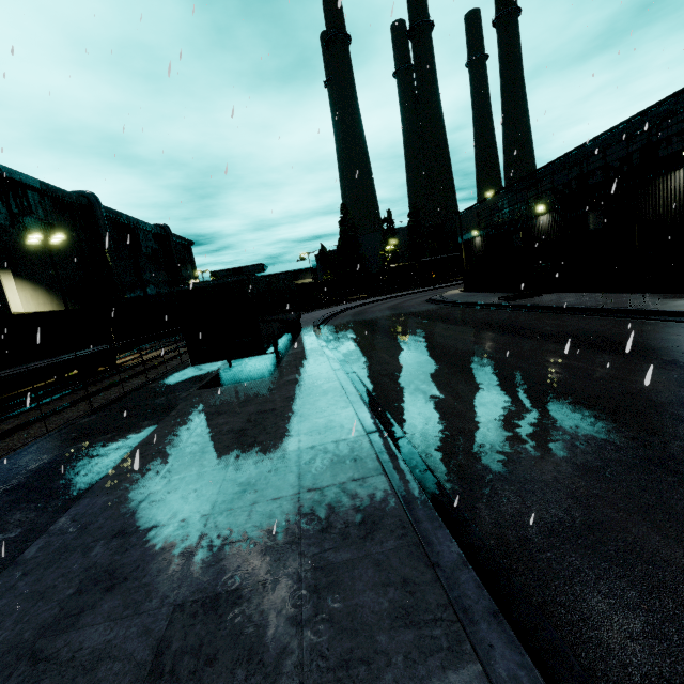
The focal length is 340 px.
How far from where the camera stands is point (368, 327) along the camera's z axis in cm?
2334

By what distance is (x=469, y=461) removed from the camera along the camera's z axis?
5.38 metres

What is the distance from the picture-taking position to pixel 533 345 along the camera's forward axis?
37.5ft

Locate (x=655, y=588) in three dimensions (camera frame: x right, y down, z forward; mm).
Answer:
(2719, 2136, 2965)

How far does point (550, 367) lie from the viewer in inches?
356

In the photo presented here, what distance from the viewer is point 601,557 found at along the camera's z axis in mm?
3346

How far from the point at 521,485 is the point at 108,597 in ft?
16.4

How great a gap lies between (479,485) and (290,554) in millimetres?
2685

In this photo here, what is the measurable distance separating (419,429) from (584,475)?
110 inches

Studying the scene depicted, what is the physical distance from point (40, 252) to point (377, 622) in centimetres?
3720

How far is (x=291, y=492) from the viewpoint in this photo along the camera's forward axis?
16.1ft

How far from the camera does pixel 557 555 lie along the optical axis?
3.45m

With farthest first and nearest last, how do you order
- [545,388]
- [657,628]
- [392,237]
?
1. [392,237]
2. [545,388]
3. [657,628]

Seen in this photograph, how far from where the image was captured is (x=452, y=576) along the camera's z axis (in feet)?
10.1

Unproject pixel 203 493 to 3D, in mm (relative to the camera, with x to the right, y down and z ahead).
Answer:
(-2140, 2339, 5289)

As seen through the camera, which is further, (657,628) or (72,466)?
(72,466)

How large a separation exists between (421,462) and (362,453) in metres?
0.95

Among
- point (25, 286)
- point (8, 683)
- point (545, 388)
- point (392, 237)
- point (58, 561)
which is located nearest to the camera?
point (8, 683)

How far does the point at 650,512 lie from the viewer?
3779 mm

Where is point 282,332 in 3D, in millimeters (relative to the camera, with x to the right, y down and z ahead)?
(-2951, -452, 17016)

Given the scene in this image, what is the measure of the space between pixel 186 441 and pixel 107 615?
14.3 feet

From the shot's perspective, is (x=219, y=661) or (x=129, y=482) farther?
(x=129, y=482)

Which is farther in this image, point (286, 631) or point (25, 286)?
point (25, 286)
